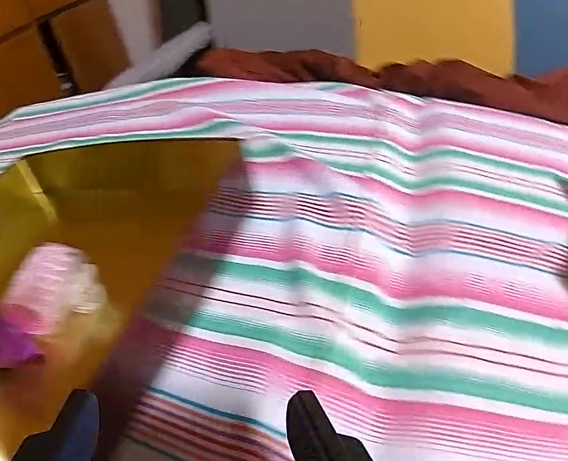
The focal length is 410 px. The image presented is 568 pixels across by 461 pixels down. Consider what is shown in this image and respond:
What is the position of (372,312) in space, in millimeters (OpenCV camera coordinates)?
(54, 47, 236)

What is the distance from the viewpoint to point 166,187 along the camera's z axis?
355 millimetres

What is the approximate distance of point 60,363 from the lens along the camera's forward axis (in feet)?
0.73

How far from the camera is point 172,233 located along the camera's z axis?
314 mm

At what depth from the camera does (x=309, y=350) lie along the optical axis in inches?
8.49

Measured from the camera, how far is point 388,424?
0.600ft

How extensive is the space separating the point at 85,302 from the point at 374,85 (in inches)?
17.03

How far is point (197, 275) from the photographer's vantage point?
242mm

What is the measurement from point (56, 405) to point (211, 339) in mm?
105

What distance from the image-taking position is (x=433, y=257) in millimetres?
266

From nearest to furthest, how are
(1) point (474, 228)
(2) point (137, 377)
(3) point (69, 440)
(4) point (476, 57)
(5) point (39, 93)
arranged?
(3) point (69, 440) → (2) point (137, 377) → (1) point (474, 228) → (4) point (476, 57) → (5) point (39, 93)

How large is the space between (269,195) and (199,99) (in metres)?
0.24

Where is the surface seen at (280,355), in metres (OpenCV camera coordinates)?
(-0.001, 0.067, 0.214)

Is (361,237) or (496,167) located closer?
(361,237)

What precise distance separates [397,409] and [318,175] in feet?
0.64

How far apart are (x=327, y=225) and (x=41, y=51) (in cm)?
116.8

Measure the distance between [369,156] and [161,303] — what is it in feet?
0.76

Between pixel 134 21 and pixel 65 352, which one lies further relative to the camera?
pixel 134 21

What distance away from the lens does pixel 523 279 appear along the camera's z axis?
242 millimetres

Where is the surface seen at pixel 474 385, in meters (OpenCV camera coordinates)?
(0.106, 0.076, 0.190)

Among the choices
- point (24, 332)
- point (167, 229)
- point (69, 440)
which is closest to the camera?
point (69, 440)

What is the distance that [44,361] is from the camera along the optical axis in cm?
22.5
